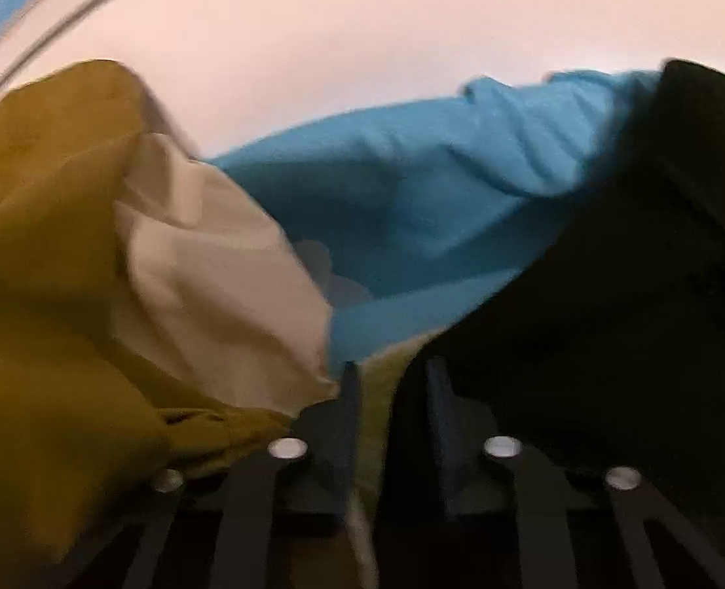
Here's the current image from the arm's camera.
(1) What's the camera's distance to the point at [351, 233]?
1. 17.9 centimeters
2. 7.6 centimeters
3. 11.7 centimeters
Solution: 1
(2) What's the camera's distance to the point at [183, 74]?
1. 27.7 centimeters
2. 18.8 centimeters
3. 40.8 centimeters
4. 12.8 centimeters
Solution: 4
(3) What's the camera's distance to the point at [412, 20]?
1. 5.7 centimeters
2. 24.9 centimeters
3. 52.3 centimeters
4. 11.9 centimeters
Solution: 4
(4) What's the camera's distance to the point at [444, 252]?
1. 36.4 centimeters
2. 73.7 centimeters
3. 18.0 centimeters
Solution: 3
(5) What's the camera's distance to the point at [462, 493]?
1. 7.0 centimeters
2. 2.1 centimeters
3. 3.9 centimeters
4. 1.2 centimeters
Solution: 1
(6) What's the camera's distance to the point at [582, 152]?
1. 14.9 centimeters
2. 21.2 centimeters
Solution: 1
